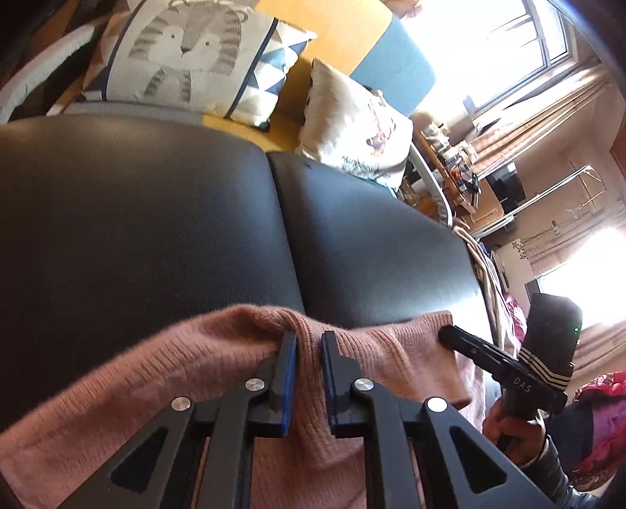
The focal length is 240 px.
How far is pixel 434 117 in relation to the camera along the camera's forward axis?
3.603 feet

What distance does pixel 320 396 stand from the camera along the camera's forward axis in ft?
0.359

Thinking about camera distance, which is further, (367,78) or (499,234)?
(499,234)

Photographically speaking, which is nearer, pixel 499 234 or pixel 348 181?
pixel 348 181

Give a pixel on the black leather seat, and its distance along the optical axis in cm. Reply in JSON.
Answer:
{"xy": [164, 219], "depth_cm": 13.4}

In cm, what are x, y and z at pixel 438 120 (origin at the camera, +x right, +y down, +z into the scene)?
(82.1, -96.1, 112.3)

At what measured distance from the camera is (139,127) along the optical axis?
0.139m

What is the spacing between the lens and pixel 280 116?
23.91 inches

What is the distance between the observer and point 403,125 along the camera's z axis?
2.363ft

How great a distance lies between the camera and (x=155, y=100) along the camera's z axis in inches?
13.53

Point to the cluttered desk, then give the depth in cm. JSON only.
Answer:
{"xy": [458, 176], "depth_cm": 112.3}

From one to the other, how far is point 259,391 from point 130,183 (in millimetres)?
156

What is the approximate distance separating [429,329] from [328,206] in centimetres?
15.8

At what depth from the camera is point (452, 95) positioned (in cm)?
94.6

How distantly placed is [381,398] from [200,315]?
0.348 feet

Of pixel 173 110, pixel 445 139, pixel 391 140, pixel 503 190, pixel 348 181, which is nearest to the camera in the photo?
pixel 348 181

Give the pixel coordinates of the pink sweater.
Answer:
(117, 392)

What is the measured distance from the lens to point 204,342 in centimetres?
11.0

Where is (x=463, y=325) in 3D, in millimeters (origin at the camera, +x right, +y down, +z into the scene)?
(299, 101, 384)

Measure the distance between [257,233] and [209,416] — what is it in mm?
138
